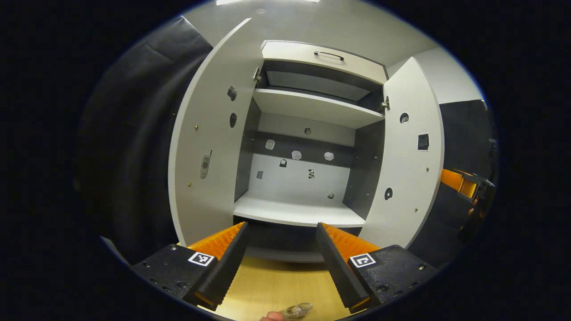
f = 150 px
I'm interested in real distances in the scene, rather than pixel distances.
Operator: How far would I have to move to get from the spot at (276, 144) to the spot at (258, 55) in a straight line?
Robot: 44.6 centimeters
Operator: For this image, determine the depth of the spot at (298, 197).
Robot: 67.9 centimeters
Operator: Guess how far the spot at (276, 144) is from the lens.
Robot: 66.2 centimeters
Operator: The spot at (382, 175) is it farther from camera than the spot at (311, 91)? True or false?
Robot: false
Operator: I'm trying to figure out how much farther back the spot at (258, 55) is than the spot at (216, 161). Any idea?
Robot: 5.2 centimeters
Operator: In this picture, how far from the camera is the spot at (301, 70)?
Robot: 44.6 centimeters
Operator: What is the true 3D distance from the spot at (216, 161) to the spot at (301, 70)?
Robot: 48.8 centimeters
